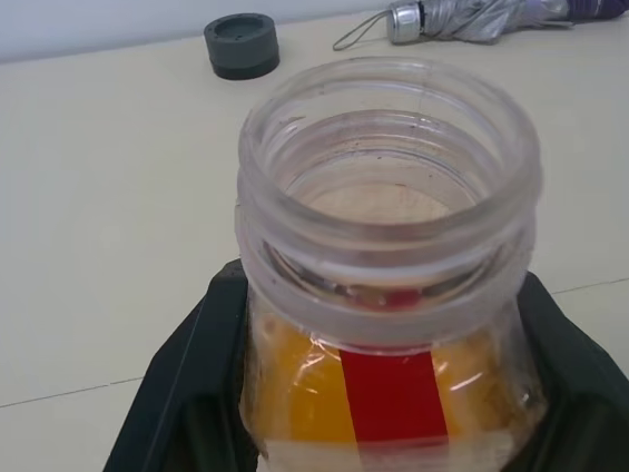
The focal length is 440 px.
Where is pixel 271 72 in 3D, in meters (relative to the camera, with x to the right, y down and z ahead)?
(-0.041, -0.153, 0.408)

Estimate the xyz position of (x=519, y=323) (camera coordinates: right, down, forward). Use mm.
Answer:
(32, 14, 69)

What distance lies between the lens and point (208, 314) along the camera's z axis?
0.227ft

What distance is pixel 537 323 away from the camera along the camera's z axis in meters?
0.068

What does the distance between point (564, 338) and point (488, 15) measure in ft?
1.329

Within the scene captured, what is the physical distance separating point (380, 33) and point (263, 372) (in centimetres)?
43.2

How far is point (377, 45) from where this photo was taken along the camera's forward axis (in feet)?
1.383

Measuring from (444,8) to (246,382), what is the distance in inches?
16.50

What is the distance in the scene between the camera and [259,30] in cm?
39.3

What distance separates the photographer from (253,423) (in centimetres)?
6.6

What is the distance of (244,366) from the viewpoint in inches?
2.65

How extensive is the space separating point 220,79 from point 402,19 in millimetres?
176

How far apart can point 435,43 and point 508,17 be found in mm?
67

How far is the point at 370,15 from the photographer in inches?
18.24

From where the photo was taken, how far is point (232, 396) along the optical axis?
6.2 centimetres

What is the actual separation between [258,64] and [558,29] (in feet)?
0.958

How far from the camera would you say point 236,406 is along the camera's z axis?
0.209 ft

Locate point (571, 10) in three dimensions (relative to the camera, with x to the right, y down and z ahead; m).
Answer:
(0.240, -0.211, 0.397)
